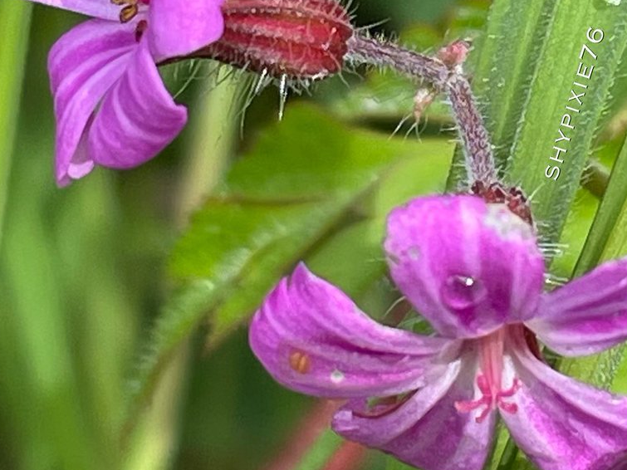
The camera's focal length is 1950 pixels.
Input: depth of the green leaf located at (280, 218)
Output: Looks like 9.3 cm.
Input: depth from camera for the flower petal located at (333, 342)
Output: The depth is 6.9 cm.
